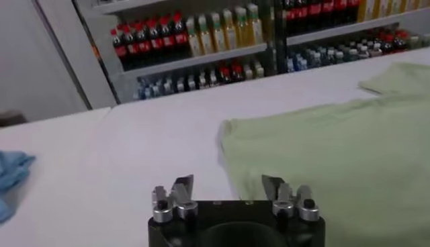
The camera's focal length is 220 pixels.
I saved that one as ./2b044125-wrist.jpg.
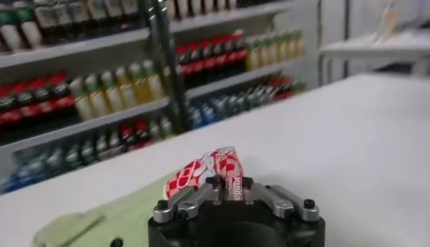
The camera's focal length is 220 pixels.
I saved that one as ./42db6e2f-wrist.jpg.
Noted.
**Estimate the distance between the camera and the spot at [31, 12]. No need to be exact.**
94cm.

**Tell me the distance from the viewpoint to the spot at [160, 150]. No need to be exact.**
50cm.

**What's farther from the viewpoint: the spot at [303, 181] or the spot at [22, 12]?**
The spot at [22, 12].

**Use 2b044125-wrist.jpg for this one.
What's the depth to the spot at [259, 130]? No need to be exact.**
43cm.

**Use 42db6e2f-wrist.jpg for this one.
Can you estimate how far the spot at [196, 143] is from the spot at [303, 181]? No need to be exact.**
24cm.

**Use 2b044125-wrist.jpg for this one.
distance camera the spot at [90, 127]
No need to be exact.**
58cm.

